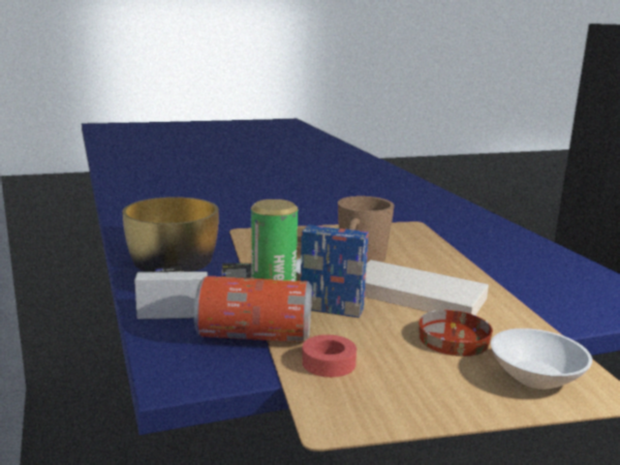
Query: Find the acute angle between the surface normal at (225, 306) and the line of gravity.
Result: 63 degrees.
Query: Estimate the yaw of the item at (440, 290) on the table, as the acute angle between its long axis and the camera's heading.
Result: 63 degrees.
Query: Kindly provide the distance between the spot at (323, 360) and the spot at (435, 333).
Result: 6 inches.
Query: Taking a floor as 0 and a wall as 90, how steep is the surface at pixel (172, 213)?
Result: 86 degrees.
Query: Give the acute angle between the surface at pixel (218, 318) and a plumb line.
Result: 4 degrees.
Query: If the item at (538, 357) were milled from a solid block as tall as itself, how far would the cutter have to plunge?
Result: 1 inch.
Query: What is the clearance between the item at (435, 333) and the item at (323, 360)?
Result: 3 inches.
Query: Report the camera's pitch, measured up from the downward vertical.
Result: 71 degrees.
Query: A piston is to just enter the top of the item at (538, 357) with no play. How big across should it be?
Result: 4 inches.
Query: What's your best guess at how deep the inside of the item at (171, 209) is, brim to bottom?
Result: 3 inches.
